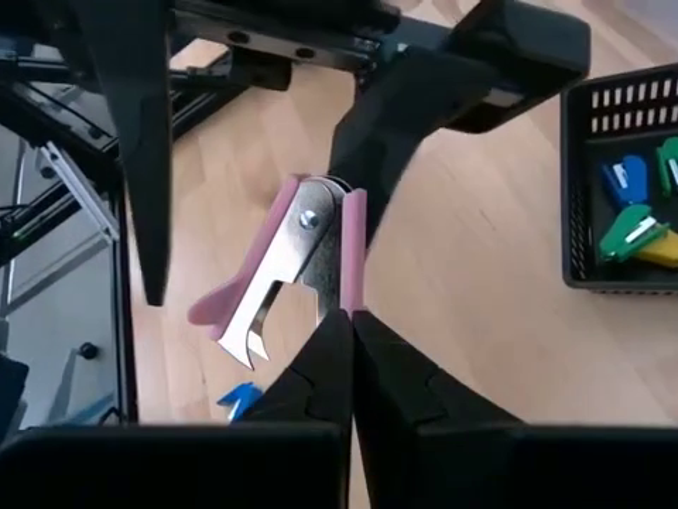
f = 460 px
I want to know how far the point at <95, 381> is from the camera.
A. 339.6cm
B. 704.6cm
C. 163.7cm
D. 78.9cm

C

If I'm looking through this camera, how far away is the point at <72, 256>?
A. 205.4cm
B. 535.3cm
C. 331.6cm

A

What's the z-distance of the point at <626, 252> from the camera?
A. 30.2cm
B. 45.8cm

A

